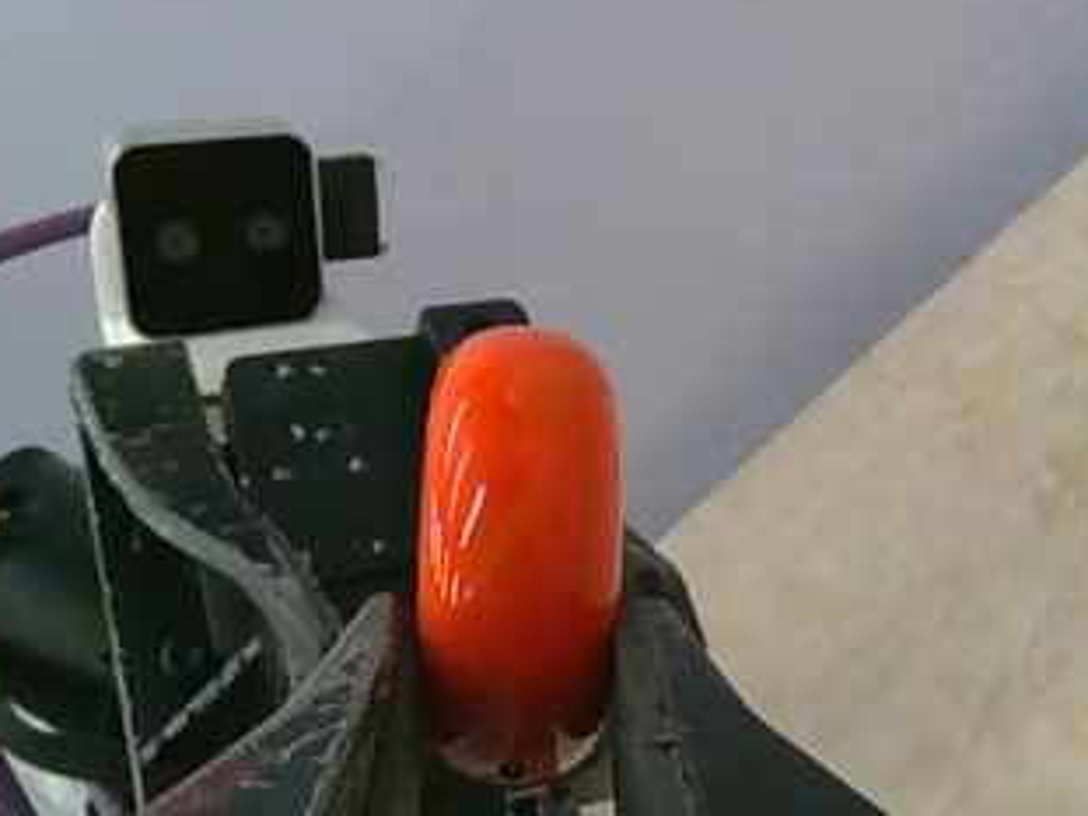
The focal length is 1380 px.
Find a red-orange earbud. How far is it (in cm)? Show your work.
Position in the image: (519, 583)
Opposite edges: (519, 327), (519, 782)
Span in the image = 782 - 327 = 455 px
Actual span ≈ 4.7 cm
Depth = focal length × actual span / span in the image = 1380 × 4.7 / 455 = 14.3 cm
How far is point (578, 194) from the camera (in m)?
0.768
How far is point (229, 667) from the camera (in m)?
0.235
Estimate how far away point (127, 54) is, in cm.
69.8
